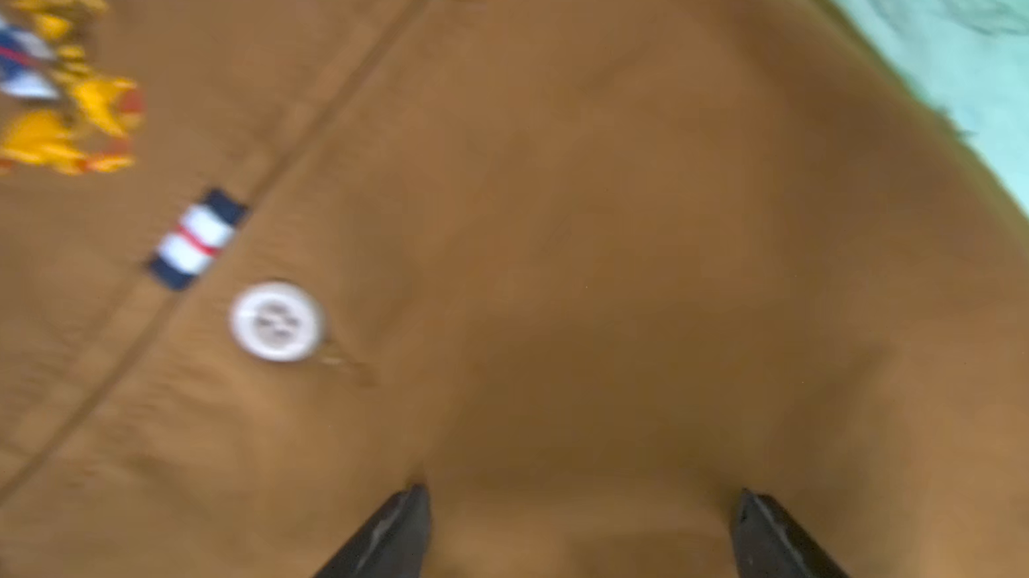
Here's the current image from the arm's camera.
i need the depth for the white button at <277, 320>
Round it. Around 3 inches
